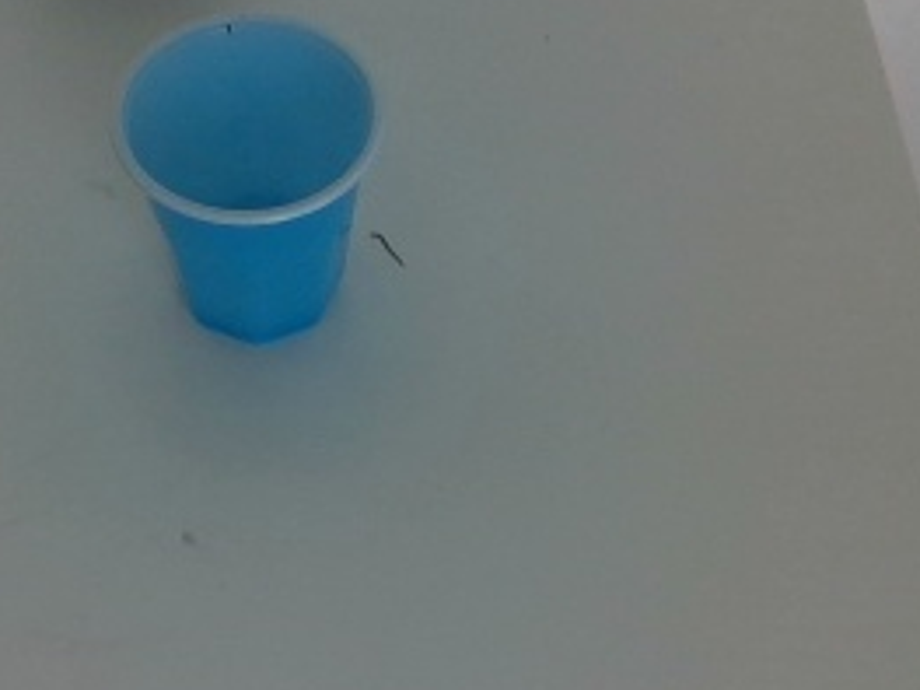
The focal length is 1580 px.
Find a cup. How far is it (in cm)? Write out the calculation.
Pixel: (250, 120)
Edges: (248, 19), (248, 341)
Span in the image = 341 - 19 = 322 px
Real span: about 9.3 cm
Distance = focal length * real span / span in the image = 1580 * 9.3 / 322 = 45.6 cm
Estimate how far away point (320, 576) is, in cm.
43.5
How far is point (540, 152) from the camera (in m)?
0.514
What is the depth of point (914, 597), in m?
0.427
